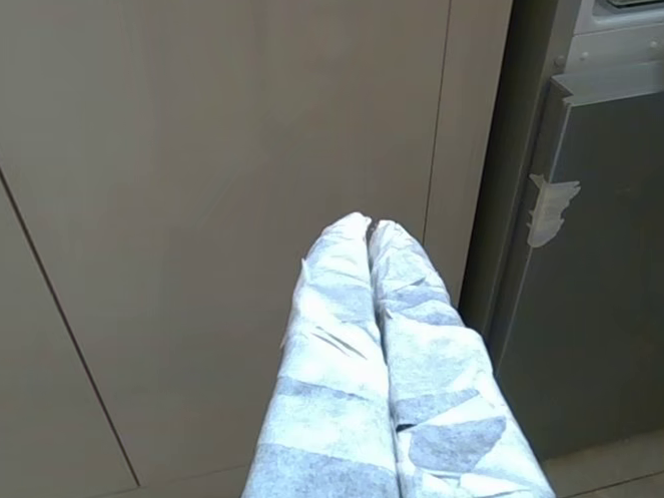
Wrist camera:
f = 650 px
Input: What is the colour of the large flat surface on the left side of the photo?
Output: The large flat surface is beige.
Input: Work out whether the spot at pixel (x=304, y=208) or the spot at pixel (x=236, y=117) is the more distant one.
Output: The spot at pixel (x=304, y=208).
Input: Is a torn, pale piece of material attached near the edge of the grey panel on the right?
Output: Yes, it is.
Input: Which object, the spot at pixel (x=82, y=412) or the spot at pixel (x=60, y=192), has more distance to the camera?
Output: The spot at pixel (x=82, y=412).
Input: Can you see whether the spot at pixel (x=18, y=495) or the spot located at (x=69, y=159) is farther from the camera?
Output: The spot at pixel (x=18, y=495).
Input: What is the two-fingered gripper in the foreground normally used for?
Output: Grasping and holding objects.
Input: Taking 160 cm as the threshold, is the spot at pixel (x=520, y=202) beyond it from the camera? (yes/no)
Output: No.
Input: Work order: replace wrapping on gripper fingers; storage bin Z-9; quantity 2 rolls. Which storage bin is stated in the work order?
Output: Z-9
